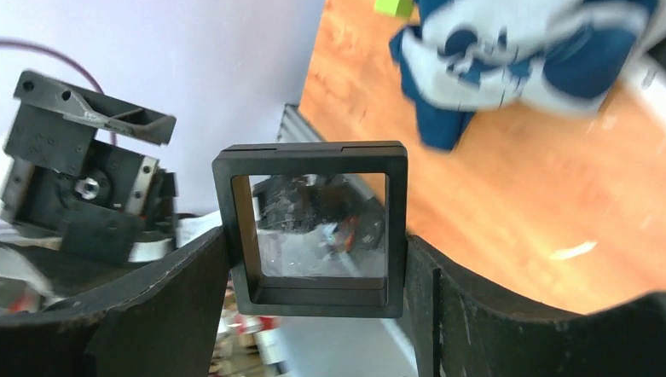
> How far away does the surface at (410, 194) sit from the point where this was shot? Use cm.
47.2
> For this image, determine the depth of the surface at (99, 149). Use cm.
26.7
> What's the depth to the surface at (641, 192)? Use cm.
26.5
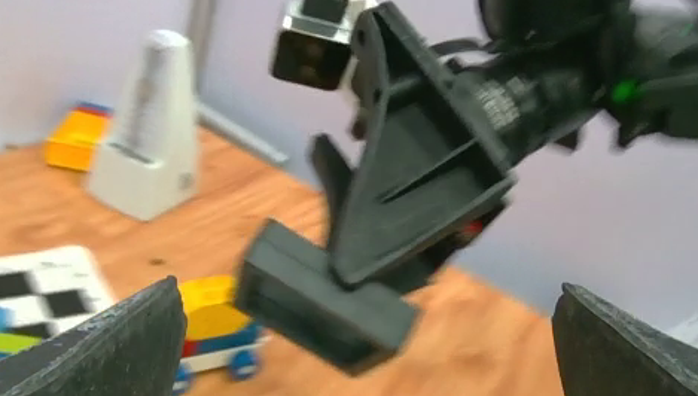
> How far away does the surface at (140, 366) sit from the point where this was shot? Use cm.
12.0
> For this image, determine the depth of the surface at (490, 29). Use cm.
33.9
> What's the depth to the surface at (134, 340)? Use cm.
11.8
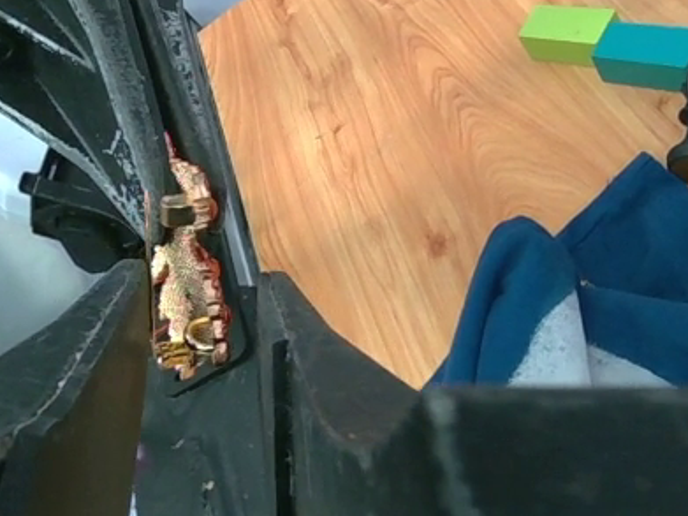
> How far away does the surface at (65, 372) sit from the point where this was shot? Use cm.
8.7
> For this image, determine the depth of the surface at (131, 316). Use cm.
11.9
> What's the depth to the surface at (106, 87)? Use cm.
14.7
